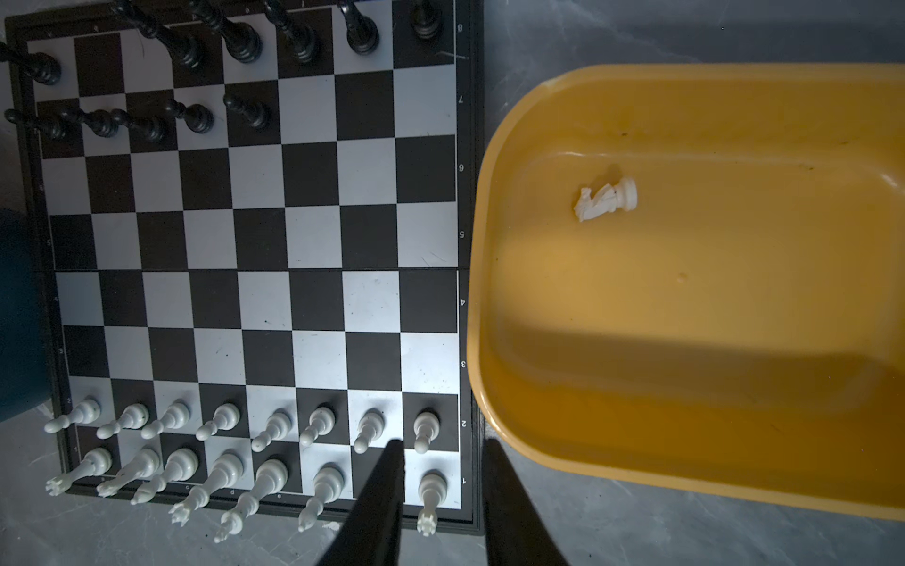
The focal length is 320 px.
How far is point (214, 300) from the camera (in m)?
0.209
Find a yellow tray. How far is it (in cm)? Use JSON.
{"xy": [489, 205], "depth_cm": 14.1}
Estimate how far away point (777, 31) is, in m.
0.176
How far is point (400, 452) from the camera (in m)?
0.088
